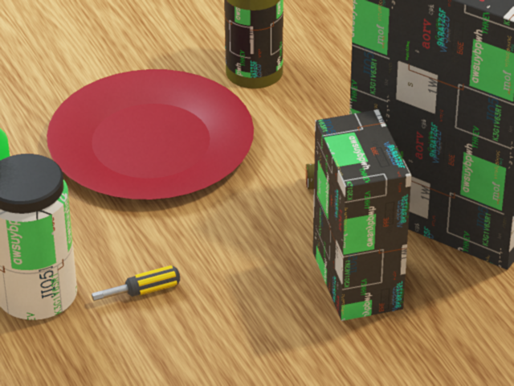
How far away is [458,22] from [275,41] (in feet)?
1.218

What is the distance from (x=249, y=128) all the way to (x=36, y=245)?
0.342 meters

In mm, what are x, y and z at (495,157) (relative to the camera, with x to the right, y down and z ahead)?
(220, -33, 1760)

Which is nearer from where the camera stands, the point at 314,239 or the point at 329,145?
the point at 329,145

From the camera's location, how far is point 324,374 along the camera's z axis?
5.686 ft

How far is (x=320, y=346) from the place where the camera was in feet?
5.775

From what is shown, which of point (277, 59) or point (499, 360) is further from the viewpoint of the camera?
point (277, 59)

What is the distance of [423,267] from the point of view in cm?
184.0

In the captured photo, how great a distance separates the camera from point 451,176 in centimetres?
180.6

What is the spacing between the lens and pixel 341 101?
203.8cm

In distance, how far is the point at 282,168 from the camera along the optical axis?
195.4cm

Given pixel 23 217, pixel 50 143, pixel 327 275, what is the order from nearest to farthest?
pixel 23 217, pixel 327 275, pixel 50 143

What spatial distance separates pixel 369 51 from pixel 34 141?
0.408m

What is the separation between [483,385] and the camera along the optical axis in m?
1.721

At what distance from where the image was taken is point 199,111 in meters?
2.017

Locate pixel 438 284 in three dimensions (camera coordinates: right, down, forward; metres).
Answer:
(0.173, 0.087, 1.822)

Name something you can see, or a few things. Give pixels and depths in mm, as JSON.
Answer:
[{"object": "box", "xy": [361, 214], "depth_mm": 1702}, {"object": "screwdriver", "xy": [144, 283], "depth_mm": 1800}]

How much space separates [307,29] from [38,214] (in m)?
0.542
